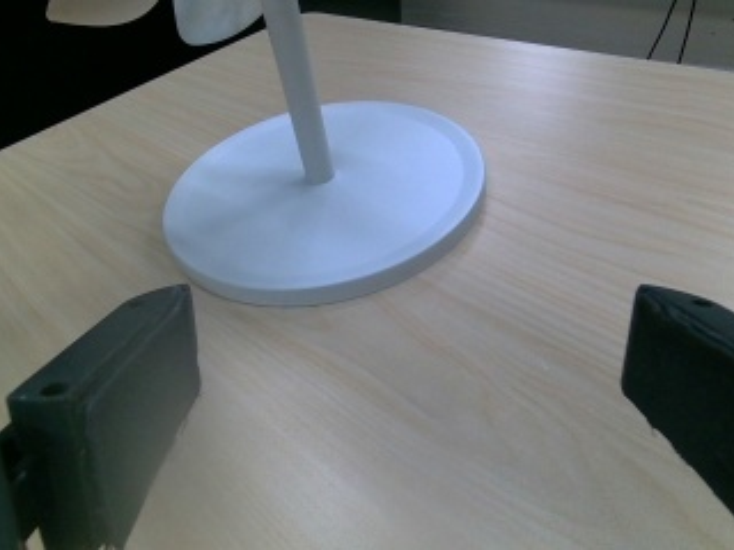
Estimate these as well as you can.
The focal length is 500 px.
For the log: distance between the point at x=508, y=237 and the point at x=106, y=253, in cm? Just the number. 24.6
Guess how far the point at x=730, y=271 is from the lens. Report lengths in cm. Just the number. 23.2
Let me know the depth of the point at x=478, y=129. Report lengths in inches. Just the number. 14.1
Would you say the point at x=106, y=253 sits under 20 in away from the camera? yep
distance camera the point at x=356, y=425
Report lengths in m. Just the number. 0.201
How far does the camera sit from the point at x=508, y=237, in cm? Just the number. 27.0
